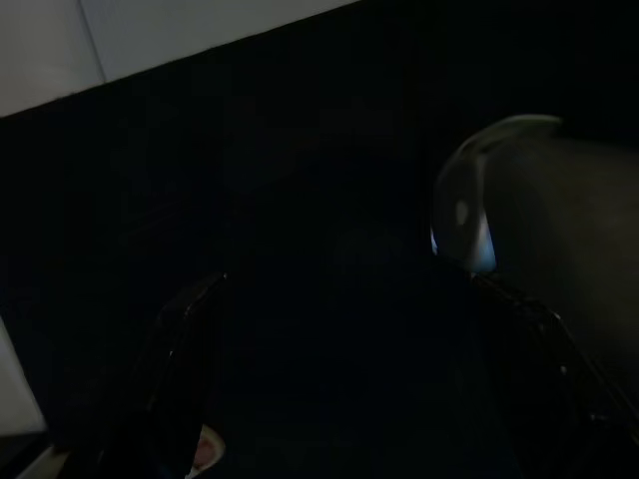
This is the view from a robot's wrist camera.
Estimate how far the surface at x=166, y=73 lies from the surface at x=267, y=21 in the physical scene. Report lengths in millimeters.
138 millimeters
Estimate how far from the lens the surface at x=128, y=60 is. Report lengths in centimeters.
49 centimeters
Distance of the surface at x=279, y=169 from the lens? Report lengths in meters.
0.51 meters
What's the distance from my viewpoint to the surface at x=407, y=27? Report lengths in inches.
19 inches
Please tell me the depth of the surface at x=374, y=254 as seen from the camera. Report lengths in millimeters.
529 millimeters
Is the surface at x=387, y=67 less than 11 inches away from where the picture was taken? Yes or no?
no
